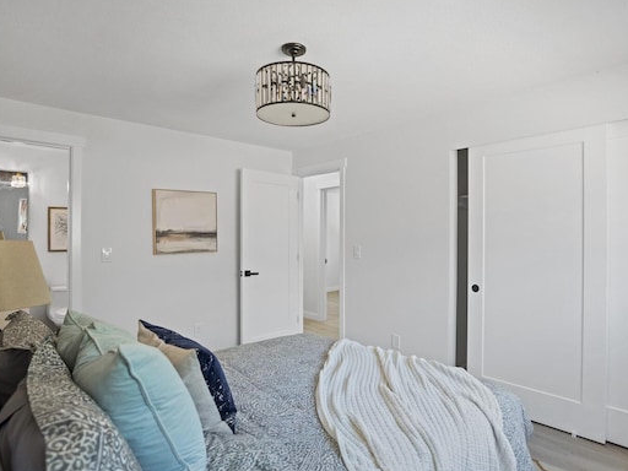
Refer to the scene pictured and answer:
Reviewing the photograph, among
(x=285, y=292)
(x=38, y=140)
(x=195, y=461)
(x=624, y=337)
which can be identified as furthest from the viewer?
(x=285, y=292)

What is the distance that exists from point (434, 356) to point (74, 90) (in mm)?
3488

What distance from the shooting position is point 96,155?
3490mm

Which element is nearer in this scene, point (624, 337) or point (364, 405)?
point (364, 405)

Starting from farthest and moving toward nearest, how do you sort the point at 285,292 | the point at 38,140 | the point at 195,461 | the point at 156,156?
the point at 285,292 > the point at 156,156 > the point at 38,140 > the point at 195,461

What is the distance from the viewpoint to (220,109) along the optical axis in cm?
328

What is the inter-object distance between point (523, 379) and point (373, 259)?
1643 mm

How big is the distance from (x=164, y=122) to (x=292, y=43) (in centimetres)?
197

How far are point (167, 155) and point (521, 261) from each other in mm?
3337

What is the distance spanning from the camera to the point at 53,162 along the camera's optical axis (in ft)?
15.3

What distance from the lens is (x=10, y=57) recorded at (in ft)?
7.92

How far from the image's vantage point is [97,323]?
149 centimetres

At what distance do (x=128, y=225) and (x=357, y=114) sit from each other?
7.63 ft

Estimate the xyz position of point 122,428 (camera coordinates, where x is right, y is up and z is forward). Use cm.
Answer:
(-46, -47, 95)

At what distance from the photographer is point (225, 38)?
2.12 m

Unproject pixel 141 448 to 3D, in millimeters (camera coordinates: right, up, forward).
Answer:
(-425, -529, 962)

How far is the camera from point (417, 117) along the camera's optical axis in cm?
334

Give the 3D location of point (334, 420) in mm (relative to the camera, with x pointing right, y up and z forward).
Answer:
(80, -700, 1422)

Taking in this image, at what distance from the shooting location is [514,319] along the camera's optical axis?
274 cm

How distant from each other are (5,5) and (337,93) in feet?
6.20

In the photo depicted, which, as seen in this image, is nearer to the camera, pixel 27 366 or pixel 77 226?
pixel 27 366

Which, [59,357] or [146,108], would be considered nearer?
[59,357]

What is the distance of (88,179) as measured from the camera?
3.44m
